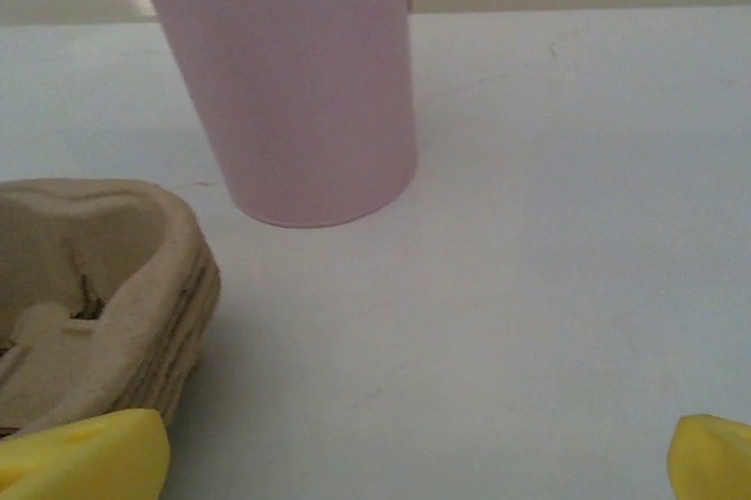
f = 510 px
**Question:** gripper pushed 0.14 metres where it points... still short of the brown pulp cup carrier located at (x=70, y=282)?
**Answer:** No

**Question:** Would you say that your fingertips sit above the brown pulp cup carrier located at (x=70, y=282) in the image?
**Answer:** No

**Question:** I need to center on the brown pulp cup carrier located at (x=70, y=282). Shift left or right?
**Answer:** Left

